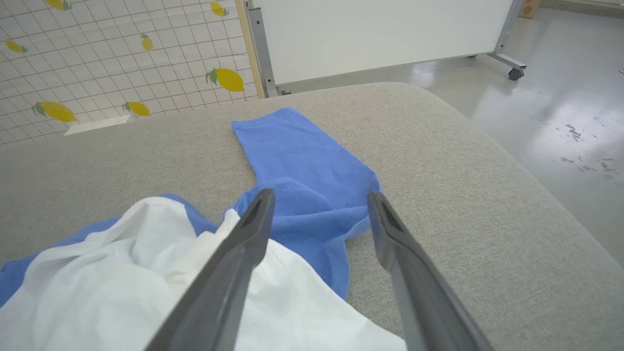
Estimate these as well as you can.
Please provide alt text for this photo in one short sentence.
A robotic gripper is positioned above white and blue cloth on a grey surface.

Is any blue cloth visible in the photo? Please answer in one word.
Yes

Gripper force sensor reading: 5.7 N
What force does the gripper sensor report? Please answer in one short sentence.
The gripper sensor reports a force of 5.7 N.

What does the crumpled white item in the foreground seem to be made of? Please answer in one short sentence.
It seems to be made of soft fabric.

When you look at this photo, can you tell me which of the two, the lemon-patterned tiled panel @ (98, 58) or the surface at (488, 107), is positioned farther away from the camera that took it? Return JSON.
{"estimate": "surface at (488, 107)"}

